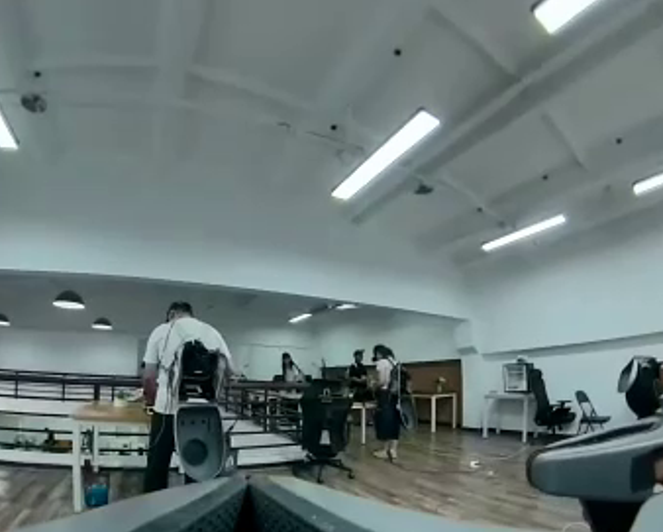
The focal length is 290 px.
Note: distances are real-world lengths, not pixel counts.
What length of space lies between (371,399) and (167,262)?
3362mm

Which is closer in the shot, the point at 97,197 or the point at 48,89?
the point at 48,89

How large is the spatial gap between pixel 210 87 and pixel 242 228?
1719 mm

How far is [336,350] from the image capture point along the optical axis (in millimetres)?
5840

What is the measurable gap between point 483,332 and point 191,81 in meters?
6.060

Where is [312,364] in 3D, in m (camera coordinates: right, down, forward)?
(-0.309, 1.887, 5.580)

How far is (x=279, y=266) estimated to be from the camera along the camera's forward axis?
3886 mm

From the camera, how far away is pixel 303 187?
4227mm

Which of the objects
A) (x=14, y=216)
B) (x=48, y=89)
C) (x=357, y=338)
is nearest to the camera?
(x=48, y=89)

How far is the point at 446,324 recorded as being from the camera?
20.880 feet

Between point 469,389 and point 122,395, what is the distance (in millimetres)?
6026

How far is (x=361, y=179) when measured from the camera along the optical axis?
112.88 inches

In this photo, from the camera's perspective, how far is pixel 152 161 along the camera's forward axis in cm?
326.7

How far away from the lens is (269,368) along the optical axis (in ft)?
17.323

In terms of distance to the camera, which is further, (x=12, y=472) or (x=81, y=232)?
(x=81, y=232)

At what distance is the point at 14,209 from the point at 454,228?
20.566 ft

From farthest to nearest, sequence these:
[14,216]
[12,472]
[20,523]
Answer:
[14,216] → [12,472] → [20,523]

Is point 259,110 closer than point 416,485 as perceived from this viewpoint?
No

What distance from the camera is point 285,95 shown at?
114.14 inches

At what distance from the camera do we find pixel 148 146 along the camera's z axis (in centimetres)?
303.2

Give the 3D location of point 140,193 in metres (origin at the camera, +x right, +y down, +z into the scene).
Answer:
(-2.244, -1.002, 3.154)

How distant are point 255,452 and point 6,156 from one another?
4902 millimetres

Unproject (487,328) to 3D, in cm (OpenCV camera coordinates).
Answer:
(302.9, 107.5, 563.6)
